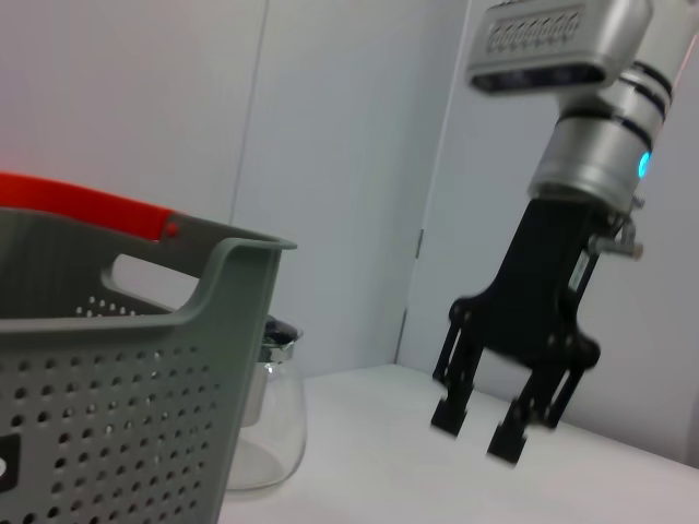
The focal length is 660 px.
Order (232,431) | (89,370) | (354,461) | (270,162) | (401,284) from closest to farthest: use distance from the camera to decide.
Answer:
(89,370) < (232,431) < (354,461) < (270,162) < (401,284)

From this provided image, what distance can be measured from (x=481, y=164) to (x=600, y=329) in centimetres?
27.3

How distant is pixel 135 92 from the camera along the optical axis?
1.796ft

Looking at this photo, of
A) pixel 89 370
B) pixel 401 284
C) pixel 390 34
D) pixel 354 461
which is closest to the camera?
pixel 89 370

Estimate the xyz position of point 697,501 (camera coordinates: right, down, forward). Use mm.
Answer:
(353, 236, 668)

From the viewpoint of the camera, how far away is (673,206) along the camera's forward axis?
0.814m

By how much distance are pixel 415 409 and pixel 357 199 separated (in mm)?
266

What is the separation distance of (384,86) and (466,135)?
0.580 feet

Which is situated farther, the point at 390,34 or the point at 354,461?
the point at 390,34

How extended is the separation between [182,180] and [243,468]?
264 millimetres

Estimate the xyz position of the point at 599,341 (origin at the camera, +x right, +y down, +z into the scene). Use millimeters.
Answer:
(328, 96, 857)

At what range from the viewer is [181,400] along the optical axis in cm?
30.9

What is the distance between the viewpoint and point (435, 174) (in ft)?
3.175

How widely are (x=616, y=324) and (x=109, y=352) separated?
0.728m

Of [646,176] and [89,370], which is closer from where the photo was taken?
[89,370]

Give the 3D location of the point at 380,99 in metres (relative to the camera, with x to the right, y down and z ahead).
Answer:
(0.047, -0.205, 0.821)

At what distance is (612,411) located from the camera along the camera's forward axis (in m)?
0.850

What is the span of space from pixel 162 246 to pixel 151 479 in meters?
0.175

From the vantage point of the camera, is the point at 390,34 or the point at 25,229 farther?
the point at 390,34

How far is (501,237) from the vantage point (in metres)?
0.919

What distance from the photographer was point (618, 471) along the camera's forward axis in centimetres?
71.8

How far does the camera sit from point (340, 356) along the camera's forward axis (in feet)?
2.881

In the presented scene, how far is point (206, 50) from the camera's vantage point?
0.595m
